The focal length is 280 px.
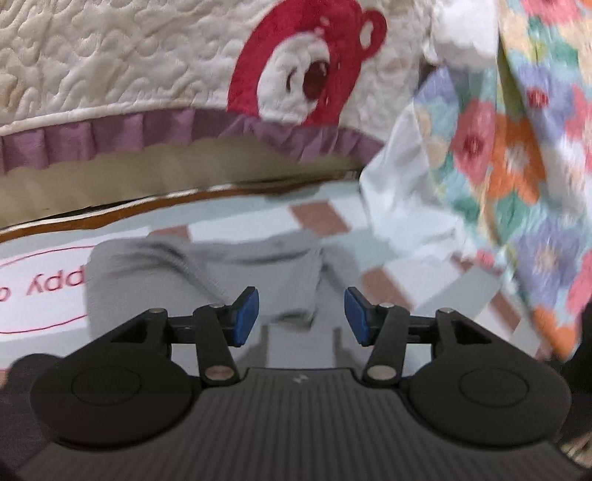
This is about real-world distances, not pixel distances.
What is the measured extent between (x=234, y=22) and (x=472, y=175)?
451mm

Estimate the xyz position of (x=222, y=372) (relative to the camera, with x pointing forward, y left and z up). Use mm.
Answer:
(62, 19, -35)

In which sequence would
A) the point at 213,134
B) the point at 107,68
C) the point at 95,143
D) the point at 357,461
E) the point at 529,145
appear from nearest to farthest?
the point at 357,461
the point at 107,68
the point at 95,143
the point at 213,134
the point at 529,145

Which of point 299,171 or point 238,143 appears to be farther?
point 299,171

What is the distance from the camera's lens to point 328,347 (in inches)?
8.37

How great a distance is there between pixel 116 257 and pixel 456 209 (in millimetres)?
495

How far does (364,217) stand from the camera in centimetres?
40.0

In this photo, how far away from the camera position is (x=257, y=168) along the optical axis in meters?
0.38

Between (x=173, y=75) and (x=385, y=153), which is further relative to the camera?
(x=385, y=153)

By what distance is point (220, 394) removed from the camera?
0.05 metres

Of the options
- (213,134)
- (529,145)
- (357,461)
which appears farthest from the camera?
(529,145)

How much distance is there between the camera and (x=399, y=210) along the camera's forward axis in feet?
1.42

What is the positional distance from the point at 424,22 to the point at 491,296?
0.43m

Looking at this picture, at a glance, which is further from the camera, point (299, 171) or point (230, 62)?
point (299, 171)

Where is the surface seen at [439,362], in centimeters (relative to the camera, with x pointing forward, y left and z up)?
(6.1, -3.7, -3.4)

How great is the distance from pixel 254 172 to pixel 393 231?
0.699 ft

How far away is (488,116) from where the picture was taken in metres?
0.37

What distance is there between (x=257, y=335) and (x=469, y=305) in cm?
29.4

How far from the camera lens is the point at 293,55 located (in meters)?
0.24

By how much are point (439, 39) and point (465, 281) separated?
360mm

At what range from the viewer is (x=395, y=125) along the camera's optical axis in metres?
0.39

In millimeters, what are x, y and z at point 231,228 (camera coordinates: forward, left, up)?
(319, 79, 4)

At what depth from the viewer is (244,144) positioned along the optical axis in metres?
0.34
